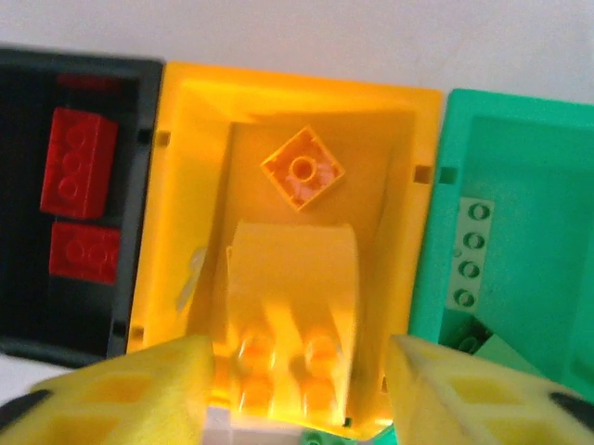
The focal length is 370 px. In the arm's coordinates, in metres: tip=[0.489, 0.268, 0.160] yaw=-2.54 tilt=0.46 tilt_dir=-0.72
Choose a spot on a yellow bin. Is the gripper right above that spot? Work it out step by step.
Yellow bin: at (186, 168)
Going straight down, the gripper lands at: (311, 316)
Error right in the image ~ -0.063 m
Error up in the image ~ 0.058 m
Image right, in the arm's axes = (cos(yaw), sin(yaw)) = (cos(-2.54), sin(-2.54)) = (-0.824, -0.566)
Image up, in the arm's axes = (-sin(yaw), cos(yaw)) = (0.566, -0.824)
Move = error right * image right + error up * image up = -0.063 * (-0.824, -0.566) + 0.058 * (0.566, -0.824) = (0.085, -0.012) m
Goal = tip + move = (0.489, 0.268) + (0.085, -0.012) = (0.574, 0.256) m
Distance to move = sqrt(0.085**2 + (-0.012)**2) = 0.086 m
Lined up (within 0.02 m)? 0.086 >= 0.02, so no
